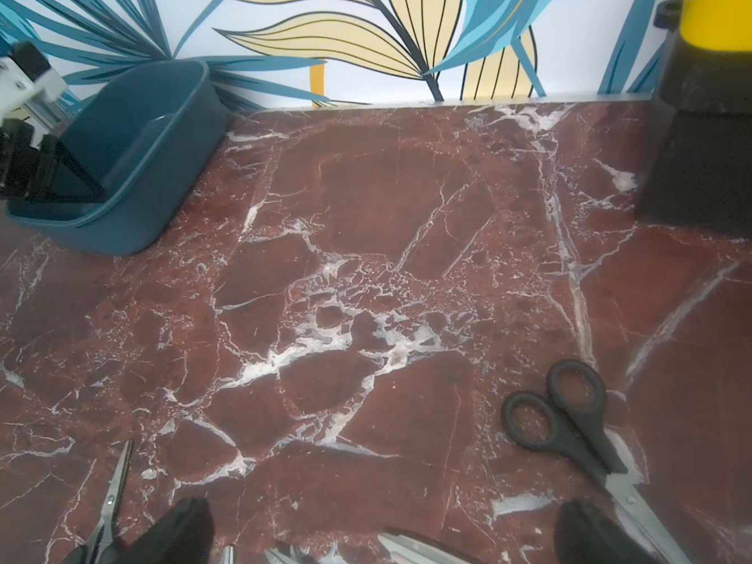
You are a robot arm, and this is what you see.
left or right to line up w/ the scissors near <577, 438>?
Answer:
right
How far should I advance the hand so its fingertips are level with the scissors near <577, 438> in cm?
Answer:
10.2
